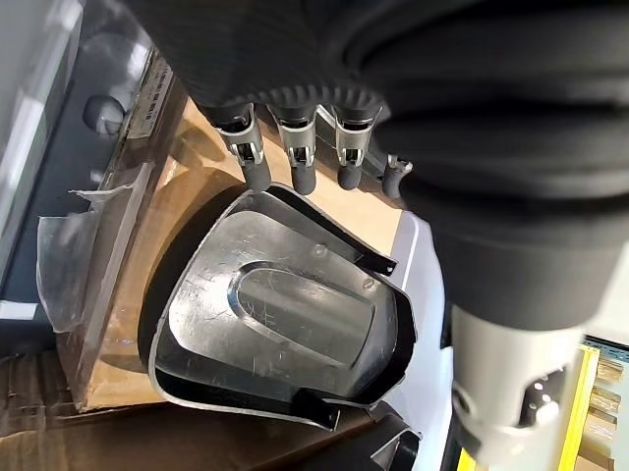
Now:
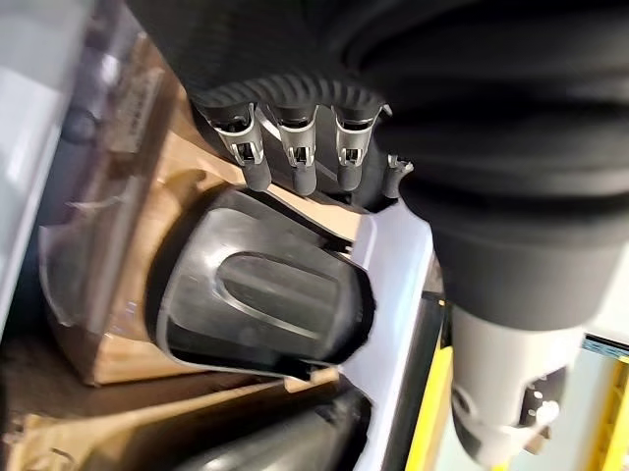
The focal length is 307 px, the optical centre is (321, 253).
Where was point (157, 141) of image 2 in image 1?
[173, 122]
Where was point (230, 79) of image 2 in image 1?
on the gripper
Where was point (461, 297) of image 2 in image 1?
on the gripper
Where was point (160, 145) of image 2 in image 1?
[176, 126]
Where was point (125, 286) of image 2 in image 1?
[126, 290]
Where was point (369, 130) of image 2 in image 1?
on the gripper
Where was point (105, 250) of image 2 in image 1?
[110, 248]
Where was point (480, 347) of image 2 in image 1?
on the gripper
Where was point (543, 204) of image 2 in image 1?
on the gripper
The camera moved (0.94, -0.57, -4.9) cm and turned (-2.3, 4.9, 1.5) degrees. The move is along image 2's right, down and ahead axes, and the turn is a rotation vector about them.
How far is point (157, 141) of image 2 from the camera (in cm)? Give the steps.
Match in image 1: (173, 122)
Lens distortion: small
Without the rotation = (173, 122) rotated by (2.3, -4.9, -1.5) degrees = (132, 105)
Shift in y = 105 - 141 = -36 px
Pixels from centre = 105 - 253 = -148 px
Depth = (focal length * move down - pixels from centre * move ahead) / shift = (307 * (-0.57) - (-148) * (-4.9)) / (-36) = (-174.99 - 725.2) / (-36) = -900.19 / (-36) = 25.0 cm
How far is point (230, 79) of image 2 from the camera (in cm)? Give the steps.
Match in image 1: it moves with the camera, so can't triangulate
Depth by eye ~ 8.2 cm
